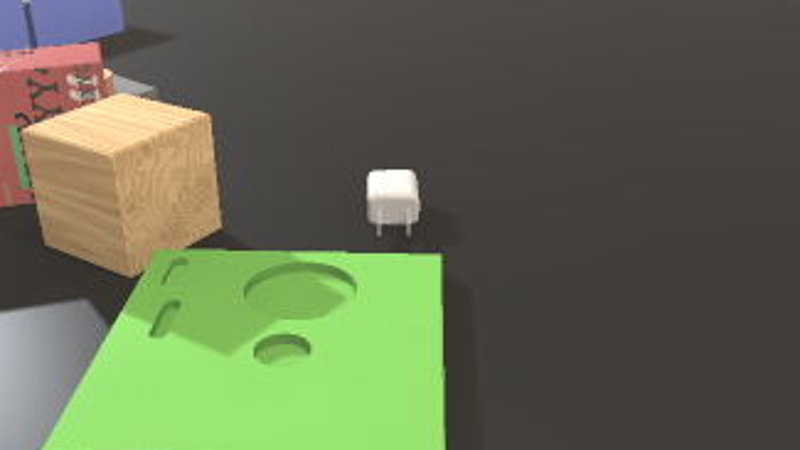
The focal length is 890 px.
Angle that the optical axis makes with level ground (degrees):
26
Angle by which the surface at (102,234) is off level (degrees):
90
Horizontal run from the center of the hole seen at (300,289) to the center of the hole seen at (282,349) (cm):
4.1
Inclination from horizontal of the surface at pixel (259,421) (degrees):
0
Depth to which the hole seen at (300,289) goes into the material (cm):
0.5
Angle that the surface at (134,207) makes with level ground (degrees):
89
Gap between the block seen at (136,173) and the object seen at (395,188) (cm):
6.7
